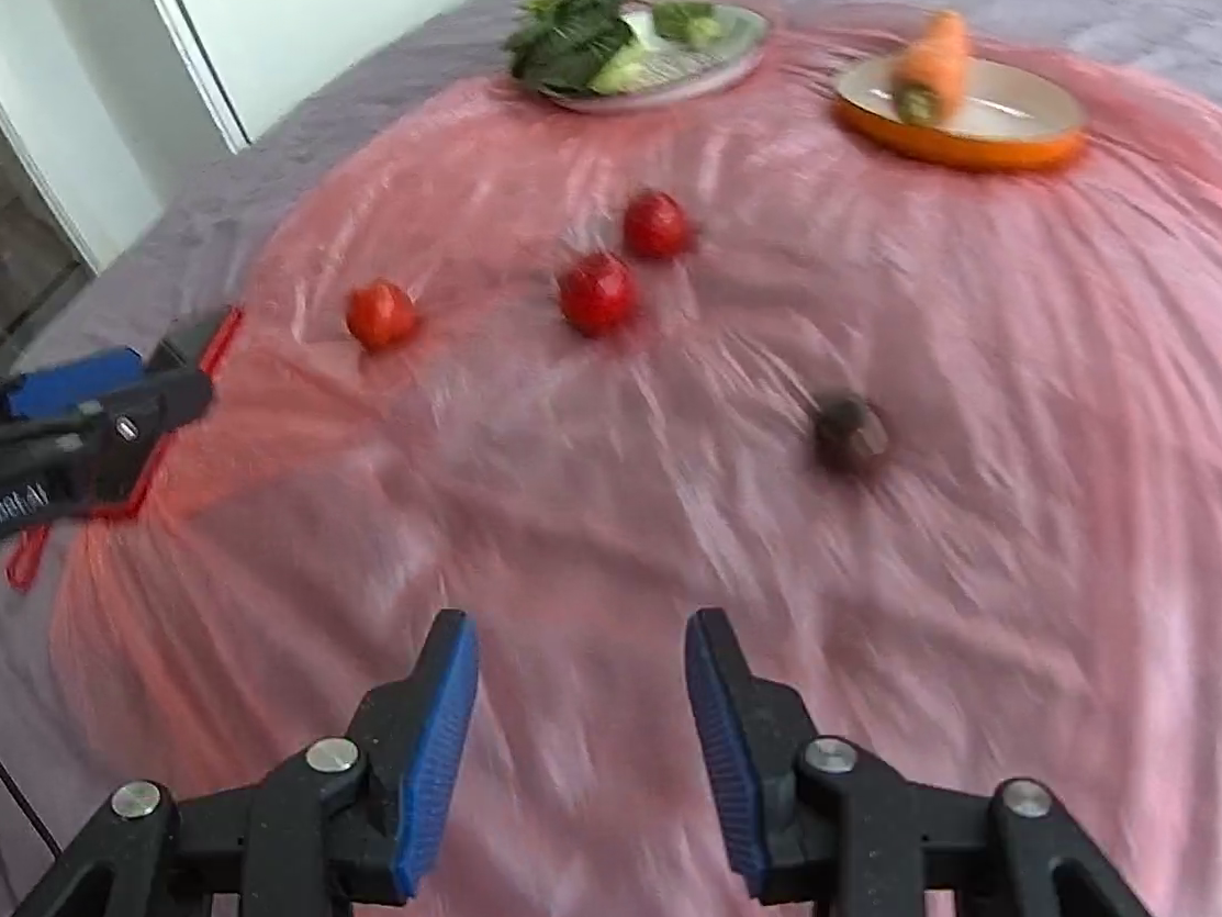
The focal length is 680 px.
Suppose this photo were printed on window glass so it reads correctly from indoors. Seen from outdoors, is the carrot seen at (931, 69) to the left or right of the red apple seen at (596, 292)?
=> left
With y measured downward from the top of the image, whose center has the lower y number, the carrot or the red apple?
=> the carrot
If the camera were centred on the red apple and should pan to centre the carrot, which pan direction would be an error, left or right?
=> left
With y measured upward from the image's bottom edge, is the y of the carrot less than the y of the red apple?
=> no
Would the orange dish seen at (1017, 119) be right of centre in a horizontally flipped copy of this image?
=> no
